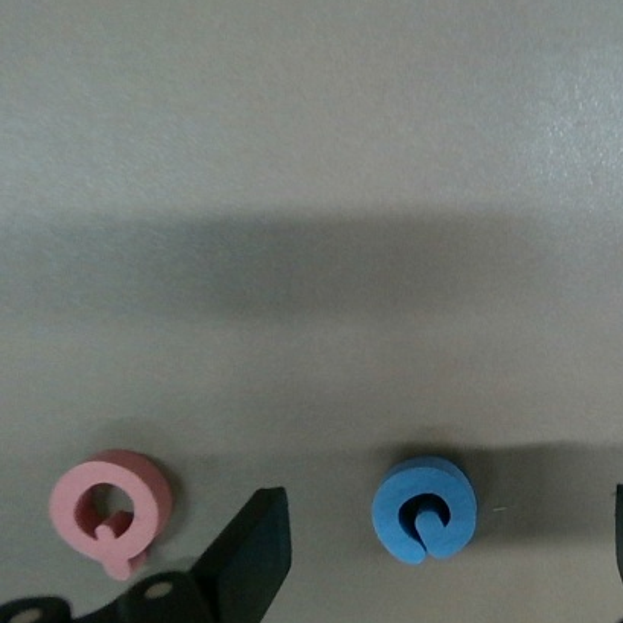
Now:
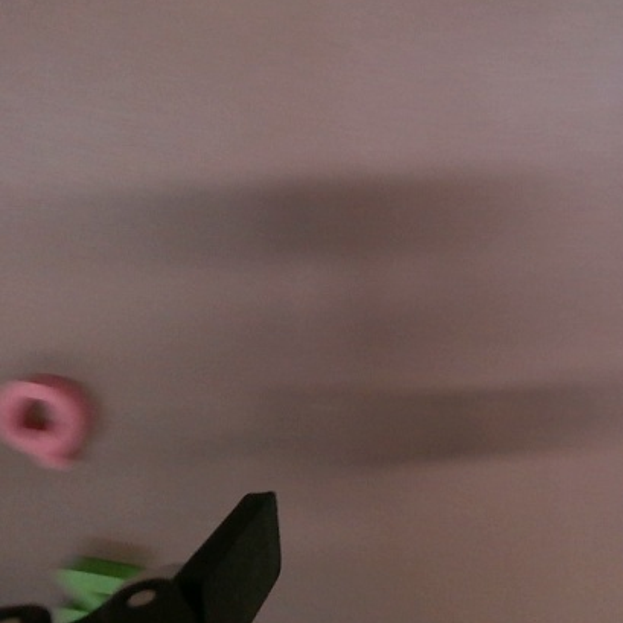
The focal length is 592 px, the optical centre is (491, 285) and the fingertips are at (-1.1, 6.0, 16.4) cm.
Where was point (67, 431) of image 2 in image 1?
[139, 528]
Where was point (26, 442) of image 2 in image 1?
[92, 543]
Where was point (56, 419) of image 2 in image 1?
[128, 512]
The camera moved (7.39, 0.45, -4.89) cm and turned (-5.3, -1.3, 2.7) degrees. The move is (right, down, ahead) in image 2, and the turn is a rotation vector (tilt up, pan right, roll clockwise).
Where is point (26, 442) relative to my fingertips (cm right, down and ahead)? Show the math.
Same point in image 1: (92, 543)
Lens distortion: small
With the camera's turn undone = (92, 543) rotated by (5.3, 1.3, -2.7) degrees = (136, 494)
Parallax in x = 136 - 26 = 110 px
Pixels from centre = 136 - 491 = -355 px
Depth = (focal length * move right - pixels from centre * move ahead) / parallax = (592 * 7.39 - (-355) * (-4.89)) / 110 = (4374.88 - 1735.95) / 110 = 2638.93 / 110 = 24.0 cm
Right of the camera ~ -19.1 cm
Down from the camera ~ 6.4 cm
Offset = (right, down, depth) - fingertips = (-19.1, 6.4, 24.0) - (-1.1, 6.0, 16.4) = (-18.0, 0.4, 7.6) cm
Is that point where the fingertips would close? no
